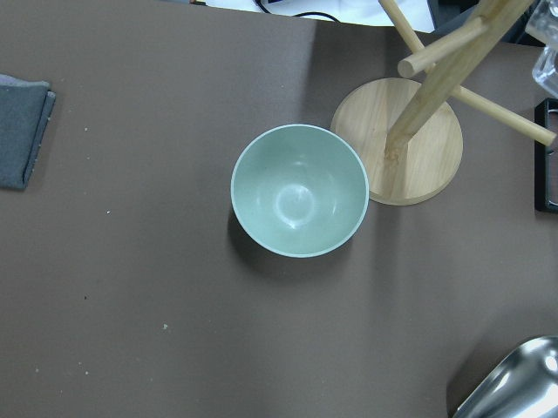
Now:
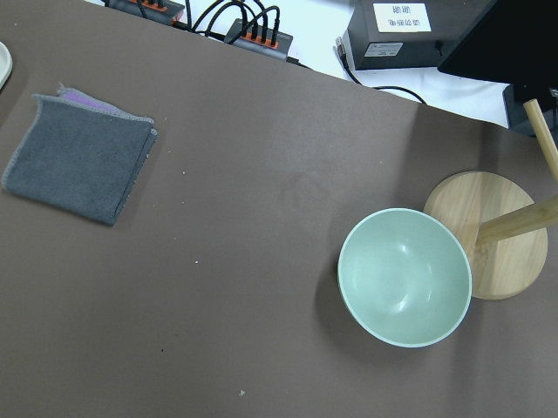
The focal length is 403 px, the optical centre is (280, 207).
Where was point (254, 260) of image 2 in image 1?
[164, 202]
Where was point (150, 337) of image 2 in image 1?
[72, 287]
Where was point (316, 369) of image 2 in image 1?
[235, 295]
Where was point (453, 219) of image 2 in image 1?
[359, 130]
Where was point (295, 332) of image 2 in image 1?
[211, 263]
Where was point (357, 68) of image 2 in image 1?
[270, 1]
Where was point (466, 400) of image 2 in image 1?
[389, 303]
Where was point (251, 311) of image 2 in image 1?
[166, 250]
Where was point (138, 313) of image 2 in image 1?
[58, 267]
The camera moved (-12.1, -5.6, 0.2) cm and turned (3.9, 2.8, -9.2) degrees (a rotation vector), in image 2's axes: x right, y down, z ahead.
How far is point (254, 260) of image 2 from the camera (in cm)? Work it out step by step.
In image 1: (164, 202)
Lens distortion: small
Without the rotation = (164, 202) rotated by (-3.9, -2.8, 9.2) degrees = (143, 209)
Shift in x = 143 - 254 = -111 px
Pixels from centre = 143 - 280 = -137 px
Depth = (focal length * move right - pixels from centre * move ahead) / shift = (403 * (-12.1) - (-137) * 0.2) / (-111) = (-4876.3 - (-27.4)) / (-111) = -4848.9 / (-111) = 43.7 cm
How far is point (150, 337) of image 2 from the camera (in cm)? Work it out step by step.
In image 1: (72, 287)
Lens distortion: small
Without the rotation = (72, 287) rotated by (-3.9, -2.8, 9.2) degrees = (31, 281)
Shift in x = 31 - 150 = -119 px
Pixels from centre = 31 - 280 = -249 px
Depth = (focal length * move right - pixels from centre * move ahead) / shift = (403 * (-12.1) - (-249) * 0.2) / (-119) = (-4876.3 - (-49.8)) / (-119) = -4826.5 / (-119) = 40.6 cm
